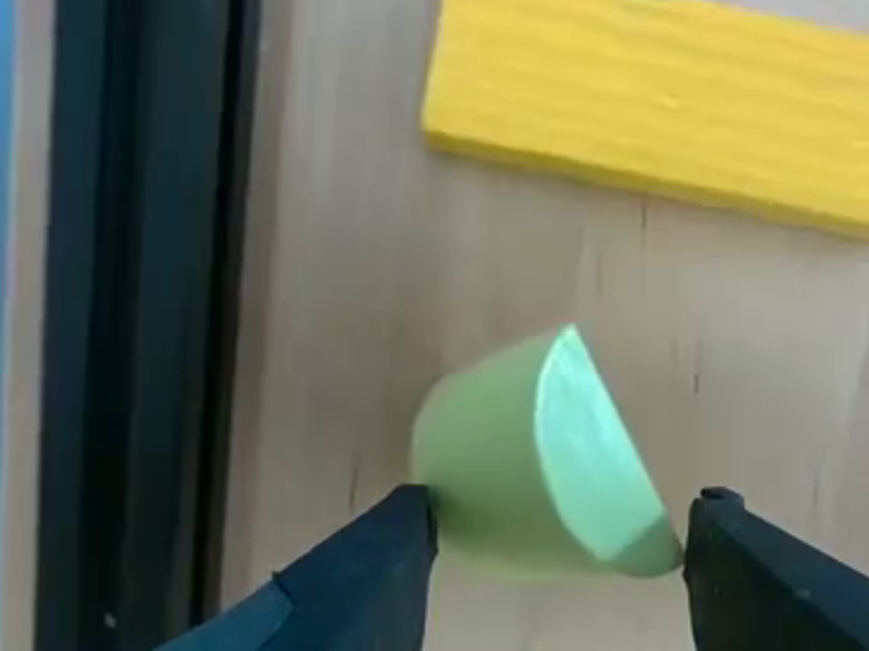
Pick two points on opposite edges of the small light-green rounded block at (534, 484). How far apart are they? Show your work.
True size ≈ 3.2 cm
Opposite edges: (475, 362), (576, 572)
Size in pixels = √((576 − 475)² + (572 − 362)²) = 233 px
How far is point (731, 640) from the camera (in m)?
0.086
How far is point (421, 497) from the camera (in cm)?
10.0
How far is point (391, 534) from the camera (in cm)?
8.7
